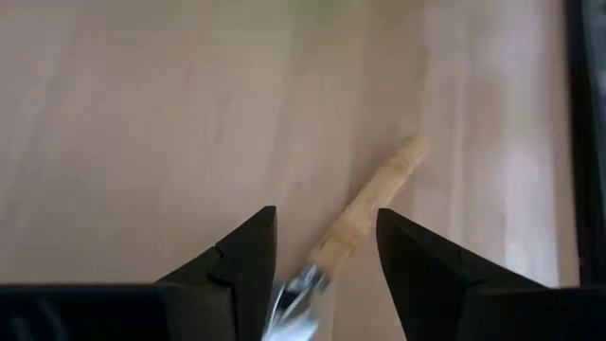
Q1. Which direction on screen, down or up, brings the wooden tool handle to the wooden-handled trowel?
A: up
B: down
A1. B

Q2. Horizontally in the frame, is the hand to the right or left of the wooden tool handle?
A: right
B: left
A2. B

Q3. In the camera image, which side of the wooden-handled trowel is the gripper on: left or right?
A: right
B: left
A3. A

